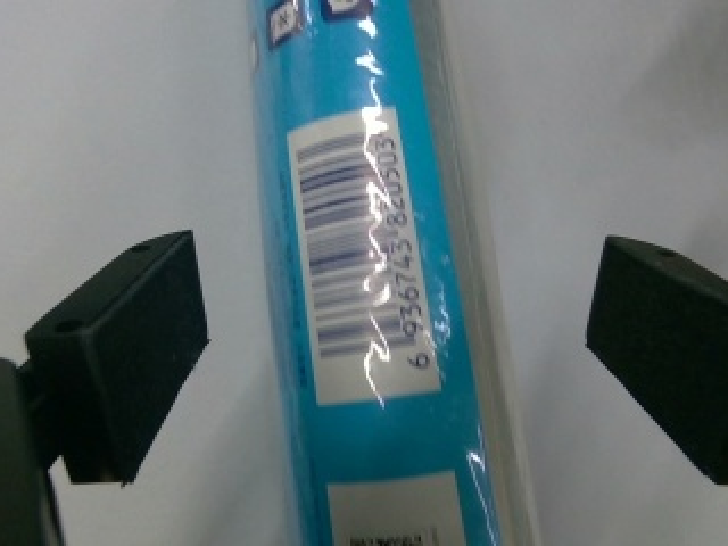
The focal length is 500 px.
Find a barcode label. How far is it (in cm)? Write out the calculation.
Pixel: (376, 362)
Endpoints: (338, 116), (379, 400)
Apparent size = √((379 − 338)² + (400 − 116)²) = 287 px
True size ≈ 6.0 cm
Distance from the camera = focal length × true size / apparent size = 500 × 6.0 / 287 = 10.5 cm
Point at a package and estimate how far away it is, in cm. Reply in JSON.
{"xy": [408, 462], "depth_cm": 9.4}
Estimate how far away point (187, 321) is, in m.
0.094
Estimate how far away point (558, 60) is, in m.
0.177
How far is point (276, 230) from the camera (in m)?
0.112
